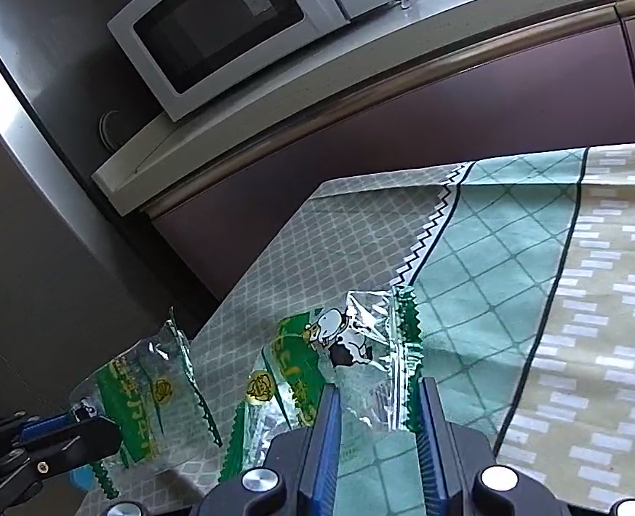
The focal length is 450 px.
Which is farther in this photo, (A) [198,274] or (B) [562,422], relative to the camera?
(A) [198,274]

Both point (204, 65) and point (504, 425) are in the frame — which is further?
point (204, 65)

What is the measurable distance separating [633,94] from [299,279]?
0.489m

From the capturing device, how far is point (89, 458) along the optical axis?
0.167 m

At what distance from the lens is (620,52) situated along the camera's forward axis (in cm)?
41.6

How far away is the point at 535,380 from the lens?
0.166m

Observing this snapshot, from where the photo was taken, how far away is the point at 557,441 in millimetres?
141

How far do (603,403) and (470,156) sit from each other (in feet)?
1.479

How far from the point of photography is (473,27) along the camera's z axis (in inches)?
17.26

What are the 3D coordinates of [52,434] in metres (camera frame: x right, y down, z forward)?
(-0.121, 0.075, 0.163)

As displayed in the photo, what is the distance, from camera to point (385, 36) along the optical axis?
18.41 inches

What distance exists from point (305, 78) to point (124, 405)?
0.441m

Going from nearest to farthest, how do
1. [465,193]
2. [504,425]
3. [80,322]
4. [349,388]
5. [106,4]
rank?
1. [349,388]
2. [504,425]
3. [465,193]
4. [80,322]
5. [106,4]

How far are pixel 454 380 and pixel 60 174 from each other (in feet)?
2.110

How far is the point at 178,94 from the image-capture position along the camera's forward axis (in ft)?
2.490

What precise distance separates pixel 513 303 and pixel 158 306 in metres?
0.621

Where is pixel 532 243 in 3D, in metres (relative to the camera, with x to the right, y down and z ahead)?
(0.117, -0.009, 0.226)

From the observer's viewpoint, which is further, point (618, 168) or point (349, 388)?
point (618, 168)

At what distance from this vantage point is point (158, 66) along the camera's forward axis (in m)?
0.729

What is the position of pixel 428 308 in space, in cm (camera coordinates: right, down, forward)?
(5.9, 2.7, 23.2)

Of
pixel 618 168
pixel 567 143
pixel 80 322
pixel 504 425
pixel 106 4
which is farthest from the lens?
pixel 106 4

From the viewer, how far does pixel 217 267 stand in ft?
2.381

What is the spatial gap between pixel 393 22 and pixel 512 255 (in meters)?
0.416
